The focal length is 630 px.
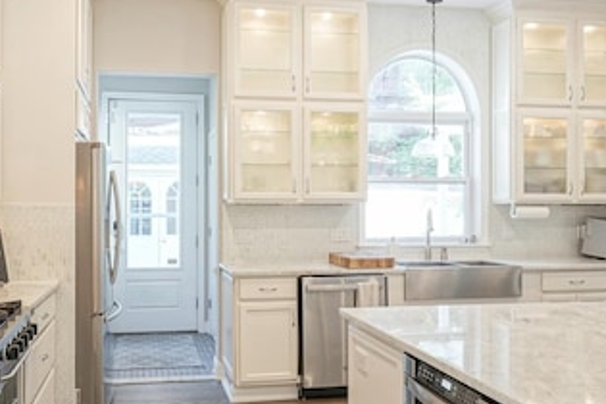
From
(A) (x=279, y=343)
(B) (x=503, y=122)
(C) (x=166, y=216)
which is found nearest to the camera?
(A) (x=279, y=343)

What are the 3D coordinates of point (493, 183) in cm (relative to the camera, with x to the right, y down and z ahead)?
(157, -15, 536)

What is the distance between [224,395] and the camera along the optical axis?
442 cm

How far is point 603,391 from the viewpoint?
1565mm

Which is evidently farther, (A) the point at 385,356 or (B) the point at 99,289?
(B) the point at 99,289

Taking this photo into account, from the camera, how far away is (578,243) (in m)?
5.46

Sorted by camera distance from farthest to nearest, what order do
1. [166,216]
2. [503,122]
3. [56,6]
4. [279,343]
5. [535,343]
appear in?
[166,216] > [503,122] > [279,343] > [56,6] > [535,343]

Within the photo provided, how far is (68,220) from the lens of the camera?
369 centimetres

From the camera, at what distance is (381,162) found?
209 inches

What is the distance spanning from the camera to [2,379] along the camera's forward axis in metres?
2.23

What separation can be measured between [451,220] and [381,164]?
757mm

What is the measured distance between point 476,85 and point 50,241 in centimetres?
359

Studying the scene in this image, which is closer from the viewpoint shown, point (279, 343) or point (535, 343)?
point (535, 343)

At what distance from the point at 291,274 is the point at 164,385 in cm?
131

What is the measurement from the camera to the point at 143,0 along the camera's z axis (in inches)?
185

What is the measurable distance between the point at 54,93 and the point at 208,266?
9.36 ft

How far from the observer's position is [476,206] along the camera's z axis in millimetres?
5382

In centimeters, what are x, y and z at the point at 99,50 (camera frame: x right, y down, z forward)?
(-153, -113, 465)

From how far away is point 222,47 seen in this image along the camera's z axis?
187 inches

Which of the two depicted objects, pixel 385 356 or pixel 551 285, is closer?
pixel 385 356

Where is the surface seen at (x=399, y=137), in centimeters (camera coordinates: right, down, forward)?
(80, -54, 536)

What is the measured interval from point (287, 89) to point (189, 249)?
2.46m

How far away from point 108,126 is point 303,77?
2.45m
